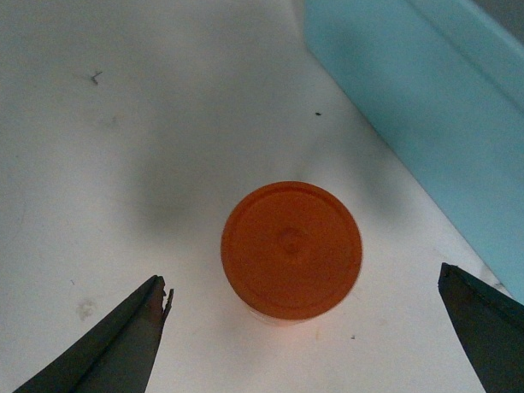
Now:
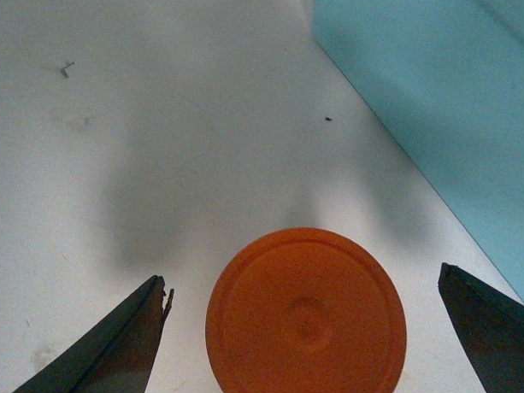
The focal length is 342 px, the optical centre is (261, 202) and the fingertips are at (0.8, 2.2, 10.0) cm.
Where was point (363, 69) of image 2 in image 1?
[356, 63]
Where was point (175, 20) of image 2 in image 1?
[185, 34]
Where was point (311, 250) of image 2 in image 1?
[297, 196]
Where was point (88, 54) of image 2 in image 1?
[113, 64]
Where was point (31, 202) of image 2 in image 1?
[70, 186]
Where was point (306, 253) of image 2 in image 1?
[293, 198]
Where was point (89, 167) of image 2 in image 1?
[117, 157]
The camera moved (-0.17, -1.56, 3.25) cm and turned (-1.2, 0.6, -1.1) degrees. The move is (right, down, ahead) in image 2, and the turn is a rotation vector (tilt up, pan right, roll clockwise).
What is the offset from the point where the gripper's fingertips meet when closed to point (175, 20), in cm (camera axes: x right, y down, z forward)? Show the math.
Match in image 1: (185, 34)
Lens distortion: small, but there's too little parallax to triangulate reliably
Estimated depth ≈ 21.2 cm
Right of the camera = (x - centre x) × depth / focal length = (175 - 261) × 21.2 / 342 = -5.3 cm
Down from the camera = (y - centre y) × depth / focal length = (20 - 202) × 21.2 / 342 = -11.3 cm
Offset = (right, down, depth) - fingertips = (-5.3, -11.3, 21.2) - (0.8, 2.2, 10.0) = (-6.1, -13.5, 11.2) cm
Would closing now pinch that exact spot? no
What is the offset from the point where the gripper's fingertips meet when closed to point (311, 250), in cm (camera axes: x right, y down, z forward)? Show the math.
Match in image 1: (297, 196)
Lens distortion: small
With the camera's turn undone = (297, 196) rotated by (1.2, -0.6, 1.1) degrees = (294, 189)
Disparity in y = 189 - 250 = -61 px
Pixels from centre = 189 - 202 = -13 px
Depth = (focal length × move down - pixels from centre × move ahead) / disparity = (342 × (-1.56) - (-13) × 3.25) / (-61) = (-533.52 - (-42.25)) / (-61) = -491.27 / (-61) = 8.1 cm
Right of the camera = (x - centre x) × depth / focal length = (311 - 261) × 8.1 / 342 = 1.2 cm
Down from the camera = (y - centre y) × depth / focal length = (250 - 202) × 8.1 / 342 = 1.1 cm
Offset = (right, down, depth) - fingertips = (1.2, 1.1, 8.1) - (0.8, 2.2, 10.0) = (0.4, -1.1, -1.9) cm
Would closing now pinch that exact spot? no
